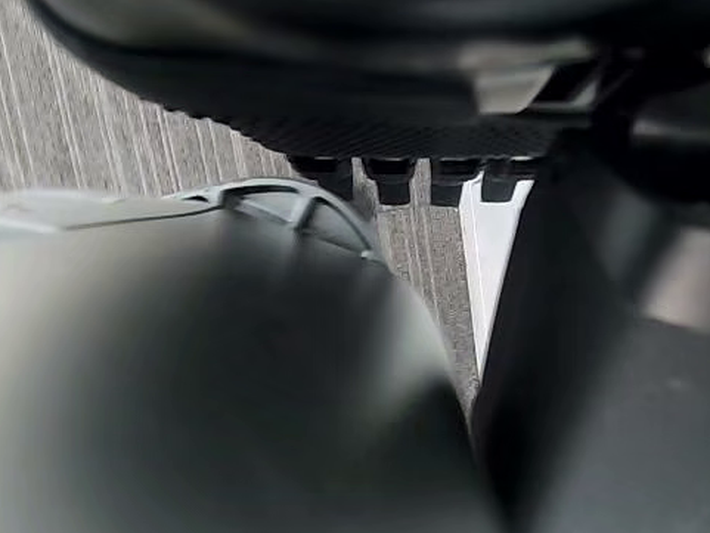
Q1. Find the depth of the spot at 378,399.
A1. roughly 69 millimetres

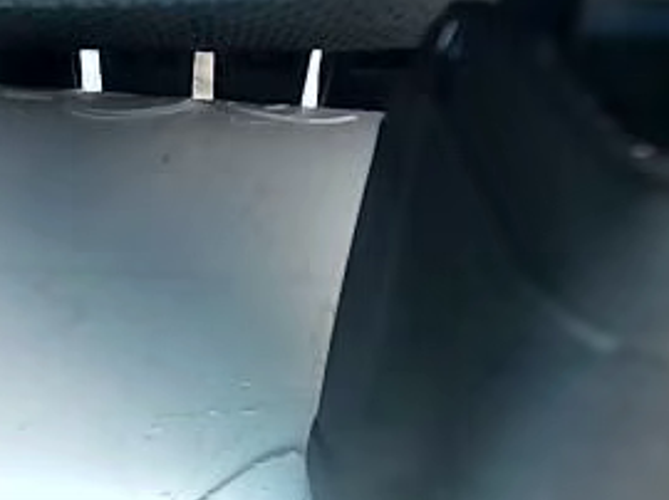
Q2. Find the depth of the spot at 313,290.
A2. roughly 96 millimetres

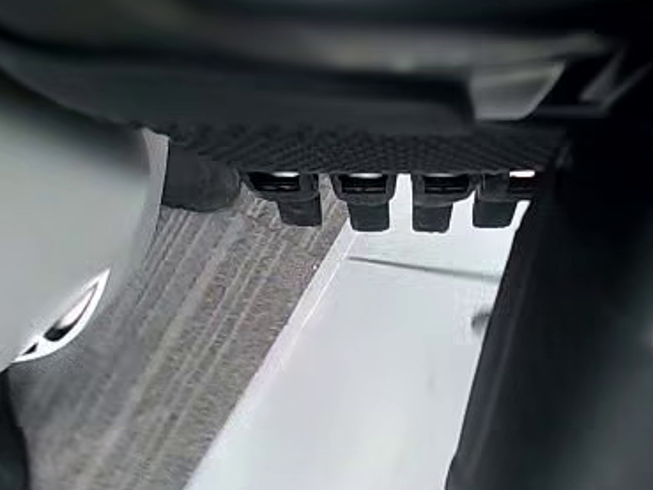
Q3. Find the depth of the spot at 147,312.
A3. roughly 590 millimetres

